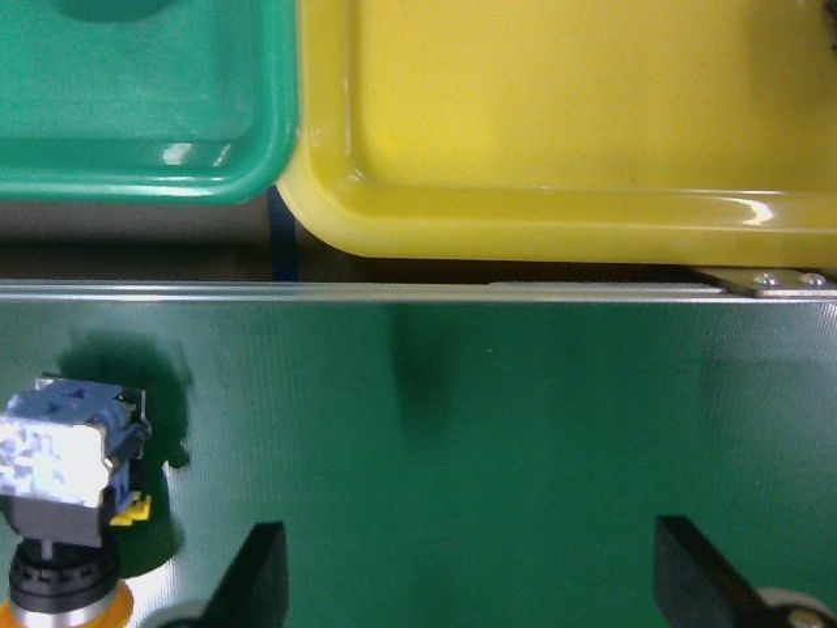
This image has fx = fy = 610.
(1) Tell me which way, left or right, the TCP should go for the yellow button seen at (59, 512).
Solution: left
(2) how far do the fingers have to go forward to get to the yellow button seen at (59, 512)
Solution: 0.9 cm
